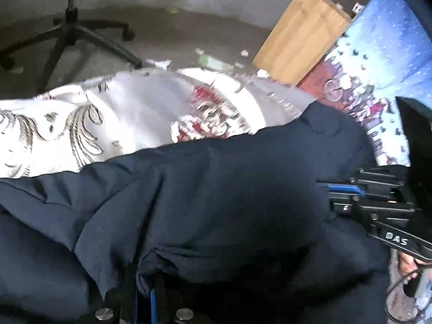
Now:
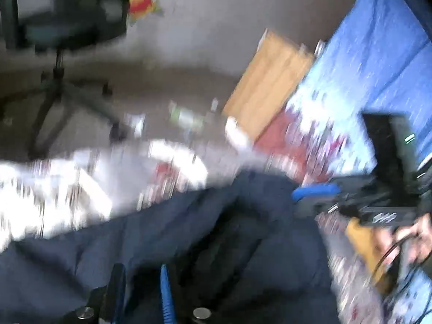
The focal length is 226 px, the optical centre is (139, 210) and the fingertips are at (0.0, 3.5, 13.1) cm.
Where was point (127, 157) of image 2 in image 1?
[153, 77]
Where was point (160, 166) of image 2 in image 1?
[199, 89]
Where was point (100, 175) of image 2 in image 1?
[116, 96]
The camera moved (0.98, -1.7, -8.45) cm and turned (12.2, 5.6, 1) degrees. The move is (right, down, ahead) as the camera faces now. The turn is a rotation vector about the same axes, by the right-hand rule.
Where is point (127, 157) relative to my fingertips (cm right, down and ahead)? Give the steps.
Match in image 1: (153, 77)
Lens distortion: too large to triangulate
Estimated depth ≈ 27.9 cm
Right of the camera ≈ -1.6 cm
Down from the camera ≈ -6.7 cm
Offset = (right, down, depth) − fingertips = (-1.6, -6.7, 27.9) − (0.0, 3.5, 13.1) = (-1.6, -10.2, 14.8) cm
Between the fingers? no
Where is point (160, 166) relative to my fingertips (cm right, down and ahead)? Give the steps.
Match in image 1: (199, 89)
Lens distortion: too large to triangulate
Estimated depth ≈ 28.8 cm
Right of the camera = (x − centre x) × depth / focal length = (160 − 139) × 28.8 / 226 = 2.7 cm
Down from the camera = (y − centre y) × depth / focal length = (166 − 210) × 28.8 / 226 = -5.6 cm
Offset = (right, down, depth) − fingertips = (2.7, -5.6, 28.8) − (0.0, 3.5, 13.1) = (2.7, -9.1, 15.7) cm
Between the fingers? no
